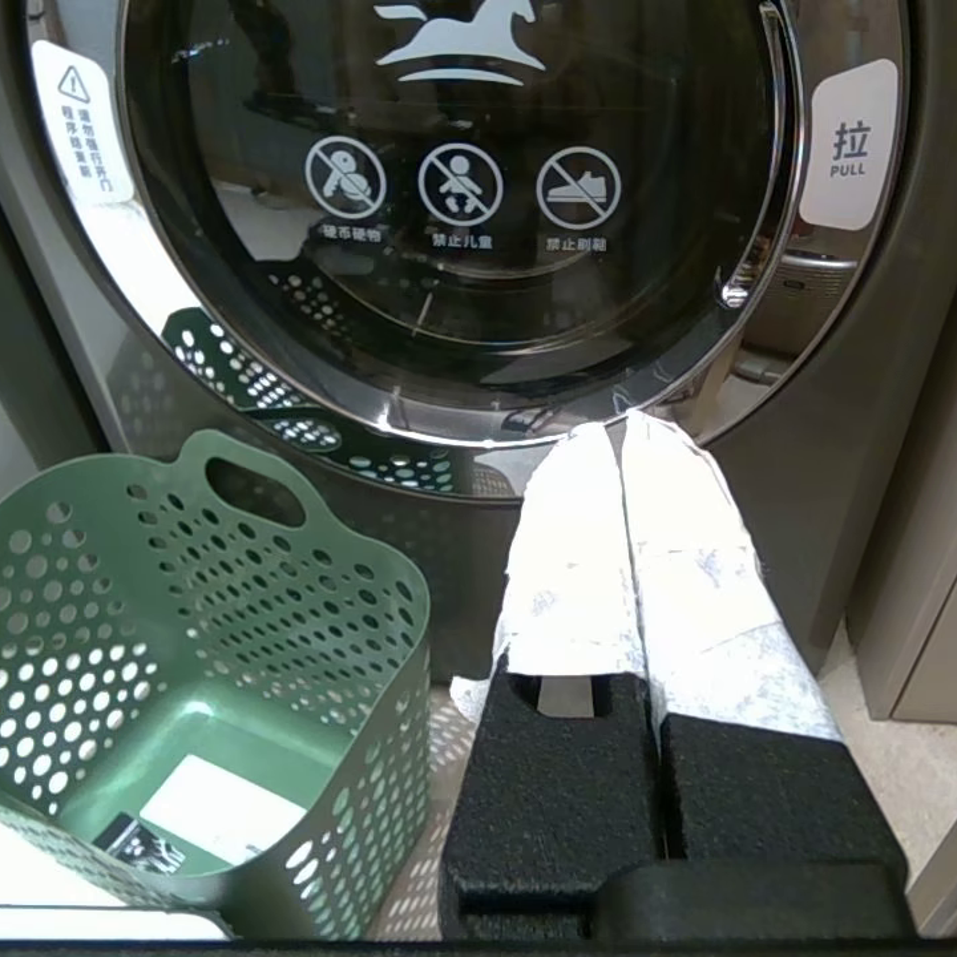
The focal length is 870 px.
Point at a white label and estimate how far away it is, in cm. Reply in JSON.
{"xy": [853, 108], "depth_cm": 49.2}
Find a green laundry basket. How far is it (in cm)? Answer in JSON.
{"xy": [138, 662], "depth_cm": 86.1}
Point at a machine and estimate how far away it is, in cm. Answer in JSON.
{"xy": [428, 227], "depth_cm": 56.9}
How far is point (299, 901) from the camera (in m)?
0.57
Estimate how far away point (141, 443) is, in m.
0.74
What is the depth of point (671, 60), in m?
0.49
